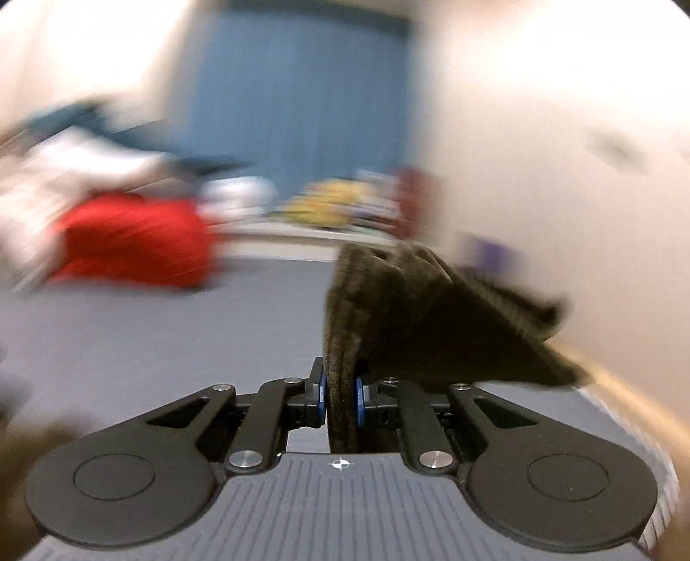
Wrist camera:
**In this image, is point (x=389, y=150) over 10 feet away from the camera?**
No

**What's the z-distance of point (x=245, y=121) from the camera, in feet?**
6.5 feet

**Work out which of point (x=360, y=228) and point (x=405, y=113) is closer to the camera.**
Point (x=360, y=228)

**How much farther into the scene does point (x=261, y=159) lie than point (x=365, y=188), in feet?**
1.5 feet

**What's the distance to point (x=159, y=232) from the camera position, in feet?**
2.7 feet

